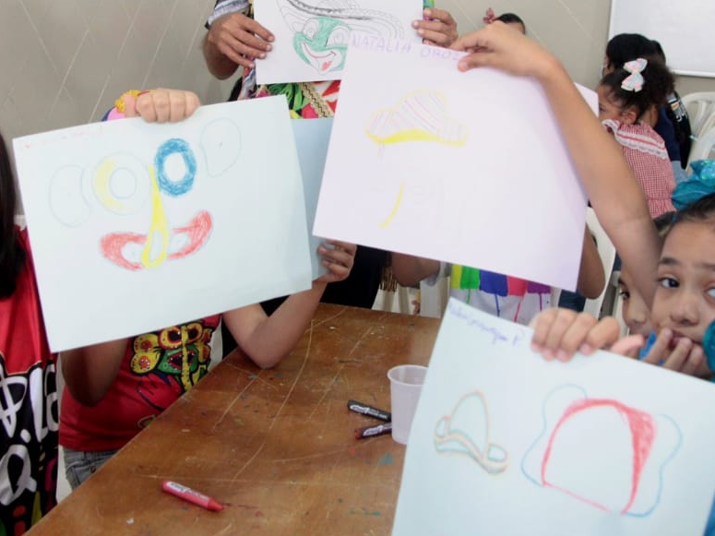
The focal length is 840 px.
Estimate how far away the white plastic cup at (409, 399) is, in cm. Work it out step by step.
Opposite edges: (415, 364), (395, 441)
Actual size ≈ 12.2 cm
Size in the image = √((415 - 395)² + (441 - 364)²) = 80 px
Distance = focal length · actual size / size in the image = 840 · 12.2 / 80 = 128.1 cm
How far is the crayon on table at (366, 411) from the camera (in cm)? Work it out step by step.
Opposite edges: (346, 404), (390, 418)
Actual size ≈ 7.5 cm
Size in the image = √((390 - 346)² + (418 - 404)²) = 46 px
Distance = focal length · actual size / size in the image = 840 · 7.5 / 46 = 137.0 cm
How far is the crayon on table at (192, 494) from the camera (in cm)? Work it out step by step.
Opposite edges: (161, 483), (222, 510)
Actual size ≈ 8.9 cm
Size in the image = √((222 - 161)² + (510 - 483)²) = 67 px
Distance = focal length · actual size / size in the image = 840 · 8.9 / 67 = 111.6 cm
